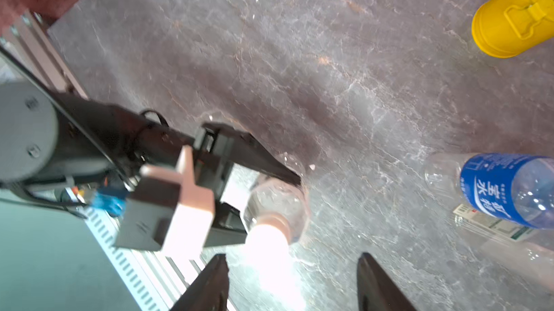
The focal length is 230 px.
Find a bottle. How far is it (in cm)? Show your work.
Position in the image: (526, 189)
Edges: (518, 223), (525, 155)
Size in the image = sqrt((525 - 518)^2 + (223 - 155)^2) = 68 px
True size ≈ 5.8 cm
Depth = focal length * true size / size in the image = 230 * 5.8 / 68 = 19.6 cm
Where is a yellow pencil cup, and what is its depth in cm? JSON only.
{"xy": [521, 18], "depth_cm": 28.8}
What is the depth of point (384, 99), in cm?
37.4
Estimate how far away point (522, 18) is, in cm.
28.6
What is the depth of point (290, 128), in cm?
38.4
